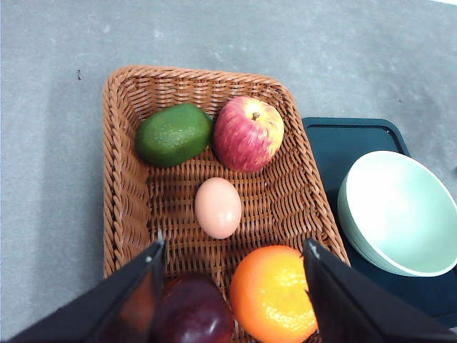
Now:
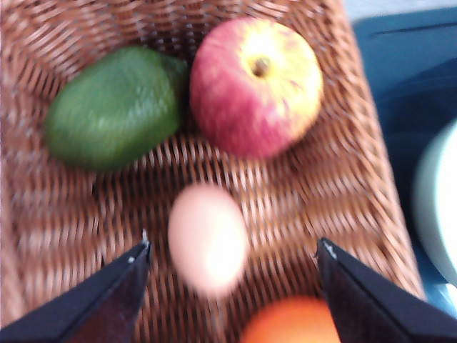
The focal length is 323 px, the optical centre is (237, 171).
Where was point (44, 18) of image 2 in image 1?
[142, 85]
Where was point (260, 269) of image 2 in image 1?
[246, 241]
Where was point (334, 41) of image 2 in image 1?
[290, 114]
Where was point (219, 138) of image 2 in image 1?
[230, 150]
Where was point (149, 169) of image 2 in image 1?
[180, 175]
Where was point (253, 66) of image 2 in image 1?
[251, 115]
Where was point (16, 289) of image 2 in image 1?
[118, 203]
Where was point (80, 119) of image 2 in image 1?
[162, 128]
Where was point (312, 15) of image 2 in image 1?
[278, 104]
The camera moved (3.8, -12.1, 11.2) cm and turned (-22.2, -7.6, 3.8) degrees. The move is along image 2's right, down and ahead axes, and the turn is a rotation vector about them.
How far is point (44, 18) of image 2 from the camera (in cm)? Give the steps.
In image 1: (142, 85)
Lens distortion: small
Without the rotation = (142, 85) rotated by (22.2, 7.6, -3.8) degrees = (162, -60)
Parallax in x = 162 − 44 = 118 px
Pixels from centre = 162 − 237 = -75 px
Depth = (focal length × move right − pixels from centre × move ahead) ÷ parallax = (323 × 3.8 − (-75) × 11.2) ÷ 118 = (1227.4 − (-840)) ÷ 118 = 2067.4 ÷ 118 = 17.5 cm
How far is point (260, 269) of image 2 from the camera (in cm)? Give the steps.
In image 1: (246, 241)
Lens distortion: small
Without the rotation = (246, 241) rotated by (22.2, 7.6, -3.8) degrees = (290, 112)
Parallax in y = 112 − 269 = -157 px
Pixels from centre = 112 − 171 = -59 px
Depth = (focal length × move down − pixels from centre × move ahead) ÷ parallax = (323 × (-12.1) − (-59) × 11.2) ÷ (-157) = (-3908.3 − (-660.8)) ÷ (-157) = -3247.5 ÷ (-157) = 20.7 cm
